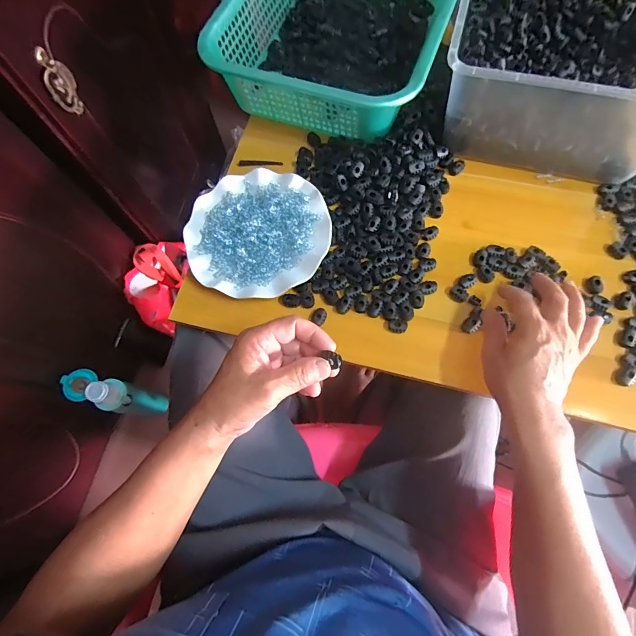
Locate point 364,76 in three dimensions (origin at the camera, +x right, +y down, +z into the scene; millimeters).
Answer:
(70, -365, 557)

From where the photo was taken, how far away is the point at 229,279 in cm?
45.2

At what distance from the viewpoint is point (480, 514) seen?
16.92 inches

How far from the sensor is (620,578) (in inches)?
20.82

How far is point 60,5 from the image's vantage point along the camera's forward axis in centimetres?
50.0

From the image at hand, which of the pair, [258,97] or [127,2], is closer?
[258,97]

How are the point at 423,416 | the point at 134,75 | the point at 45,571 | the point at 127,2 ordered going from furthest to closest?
the point at 134,75
the point at 127,2
the point at 423,416
the point at 45,571

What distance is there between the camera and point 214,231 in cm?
47.6

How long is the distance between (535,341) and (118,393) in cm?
70.0

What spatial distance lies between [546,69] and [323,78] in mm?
310

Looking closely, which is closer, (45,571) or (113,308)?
(45,571)

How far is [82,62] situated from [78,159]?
142mm

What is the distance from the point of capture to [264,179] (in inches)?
19.68

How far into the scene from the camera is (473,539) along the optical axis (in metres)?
0.426

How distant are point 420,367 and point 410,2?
61.5 cm

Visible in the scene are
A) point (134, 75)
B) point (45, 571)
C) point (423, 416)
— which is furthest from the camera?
point (134, 75)

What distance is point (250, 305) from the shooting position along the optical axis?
0.459 metres

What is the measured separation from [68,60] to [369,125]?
1.480 ft

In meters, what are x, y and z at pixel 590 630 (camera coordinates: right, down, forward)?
(0.200, 0.230, 0.271)

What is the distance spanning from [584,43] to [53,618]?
34.16 inches

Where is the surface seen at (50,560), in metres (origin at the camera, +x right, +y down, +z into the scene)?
(-0.224, 0.204, 0.310)

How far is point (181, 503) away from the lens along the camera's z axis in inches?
13.02

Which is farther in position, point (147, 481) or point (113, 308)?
point (113, 308)
